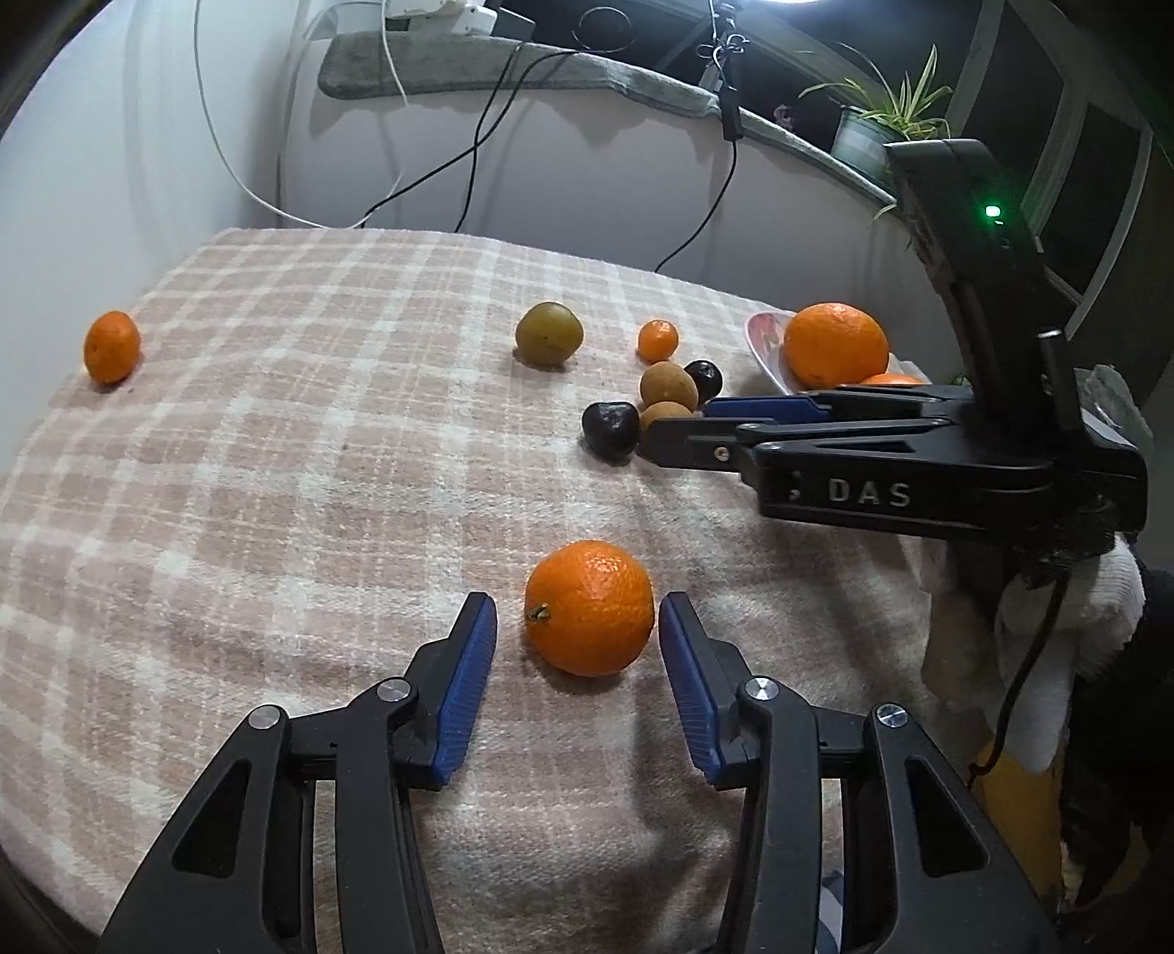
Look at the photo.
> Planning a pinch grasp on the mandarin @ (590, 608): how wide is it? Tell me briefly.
A gripper closing on the mandarin @ (590, 608) needs an opening of about 3 cm.
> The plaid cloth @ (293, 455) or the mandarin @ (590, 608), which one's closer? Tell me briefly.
Of the mandarin @ (590, 608) and the plaid cloth @ (293, 455), the shallower in depth is the mandarin.
